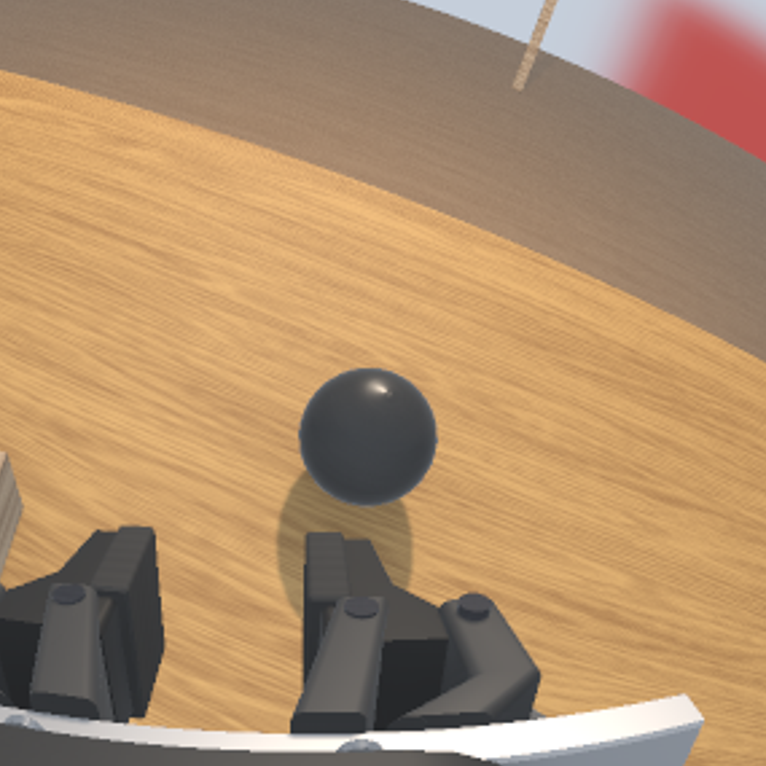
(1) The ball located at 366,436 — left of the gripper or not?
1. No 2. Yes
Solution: 1. No
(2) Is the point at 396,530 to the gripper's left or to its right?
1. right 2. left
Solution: 1. right
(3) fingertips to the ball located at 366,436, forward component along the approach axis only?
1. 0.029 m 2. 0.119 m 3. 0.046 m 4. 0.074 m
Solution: 4. 0.074 m
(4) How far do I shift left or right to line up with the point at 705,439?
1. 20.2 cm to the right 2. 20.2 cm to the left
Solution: 1. 20.2 cm to the right
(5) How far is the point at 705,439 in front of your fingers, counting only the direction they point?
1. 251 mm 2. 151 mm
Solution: 2. 151 mm
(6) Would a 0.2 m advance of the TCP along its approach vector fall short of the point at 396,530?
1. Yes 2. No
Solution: 2. No
